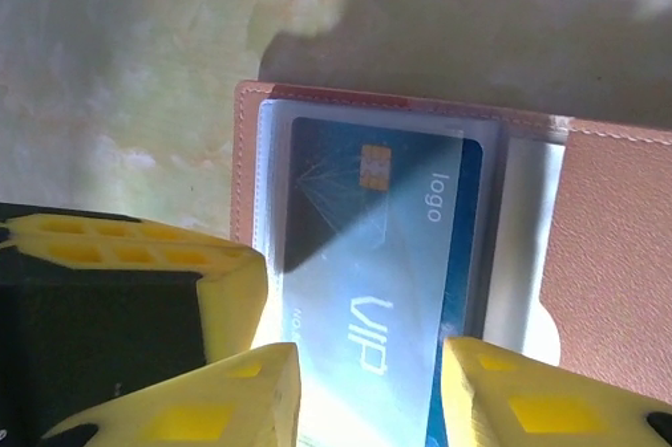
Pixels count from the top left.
Turning the camera which way, left or right, would fail to move the brown card holder at (663, 242) toward the centre of the frame?

left

Hooking the brown card holder at (663, 242) and towing it rightward across the picture would take it which way, away from the centre or toward the centre?

away from the centre

